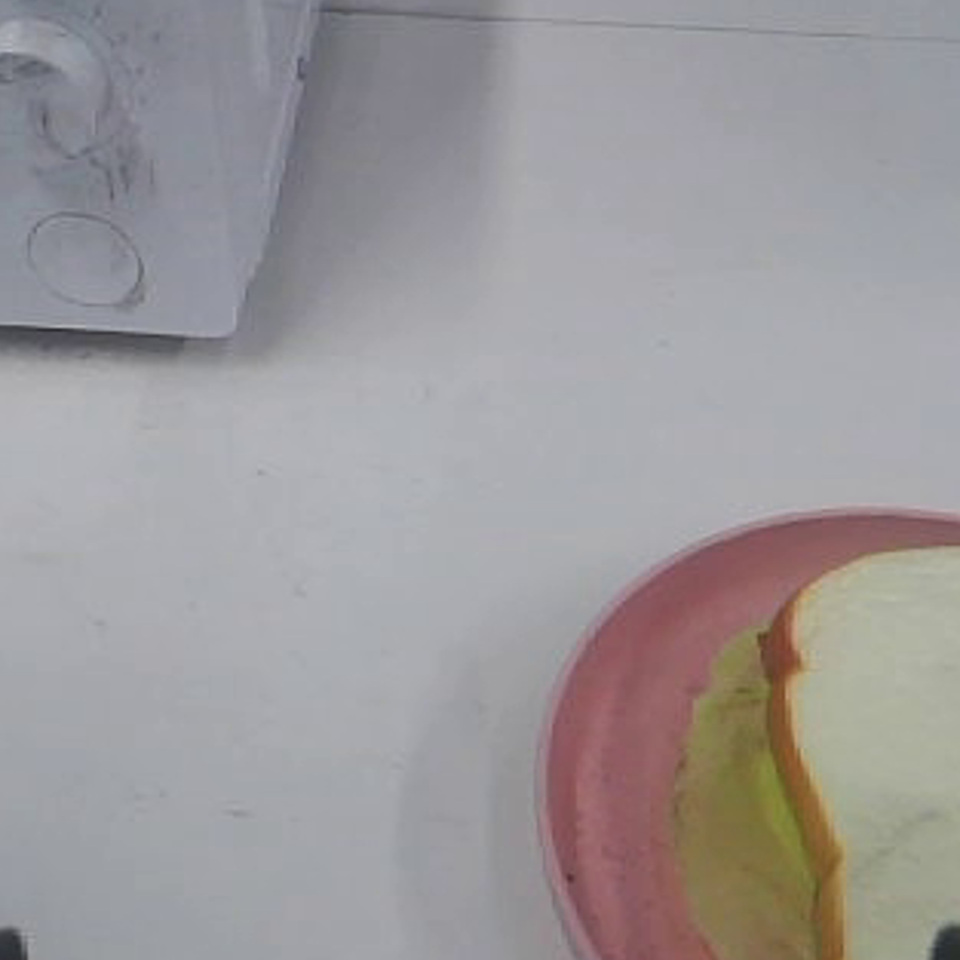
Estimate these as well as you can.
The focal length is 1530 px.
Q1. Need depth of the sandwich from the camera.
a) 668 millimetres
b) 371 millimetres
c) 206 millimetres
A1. b) 371 millimetres

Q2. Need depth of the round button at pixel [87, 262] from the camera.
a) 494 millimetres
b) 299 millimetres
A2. a) 494 millimetres

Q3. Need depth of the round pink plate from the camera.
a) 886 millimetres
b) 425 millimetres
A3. b) 425 millimetres

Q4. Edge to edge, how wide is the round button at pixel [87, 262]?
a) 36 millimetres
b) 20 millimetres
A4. a) 36 millimetres

